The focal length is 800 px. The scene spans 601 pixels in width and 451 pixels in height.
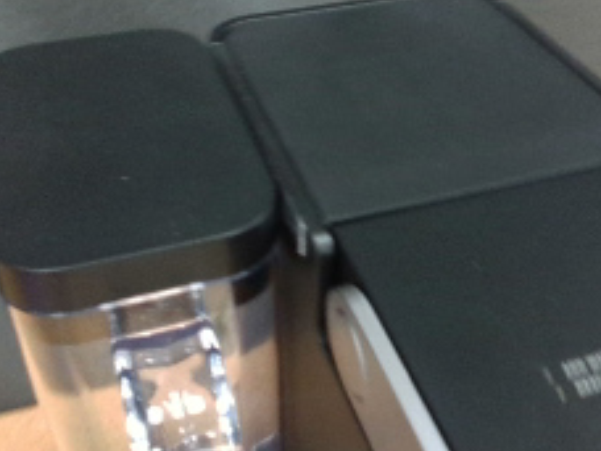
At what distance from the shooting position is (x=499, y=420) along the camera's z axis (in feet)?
0.54

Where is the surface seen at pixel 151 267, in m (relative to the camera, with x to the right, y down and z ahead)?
(-0.038, 0.011, 0.209)

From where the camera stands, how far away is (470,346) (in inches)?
7.06

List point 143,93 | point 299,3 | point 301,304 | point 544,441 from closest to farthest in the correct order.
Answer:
point 544,441, point 301,304, point 143,93, point 299,3

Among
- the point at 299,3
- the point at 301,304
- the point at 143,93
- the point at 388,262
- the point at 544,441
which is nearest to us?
the point at 544,441

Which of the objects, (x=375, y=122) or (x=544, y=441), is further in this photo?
(x=375, y=122)

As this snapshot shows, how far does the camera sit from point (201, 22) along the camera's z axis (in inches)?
15.99

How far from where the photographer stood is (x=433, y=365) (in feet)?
0.58

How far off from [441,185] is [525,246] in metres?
0.03

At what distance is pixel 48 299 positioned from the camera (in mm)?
206

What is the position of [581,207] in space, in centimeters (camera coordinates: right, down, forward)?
(7.6, -0.5, 21.7)

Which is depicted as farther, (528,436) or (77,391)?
(77,391)

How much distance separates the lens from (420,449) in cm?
16.2

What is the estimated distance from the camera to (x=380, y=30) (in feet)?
0.98

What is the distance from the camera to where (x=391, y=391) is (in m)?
0.17

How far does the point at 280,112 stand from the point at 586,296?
112 millimetres

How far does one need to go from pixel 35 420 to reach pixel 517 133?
0.41 m

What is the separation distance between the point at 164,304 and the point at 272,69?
0.319 ft

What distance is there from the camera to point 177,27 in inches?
15.99

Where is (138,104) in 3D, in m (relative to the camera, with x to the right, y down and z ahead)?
(-0.051, -0.038, 0.258)

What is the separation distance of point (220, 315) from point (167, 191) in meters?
0.04

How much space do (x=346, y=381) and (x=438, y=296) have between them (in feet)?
0.12
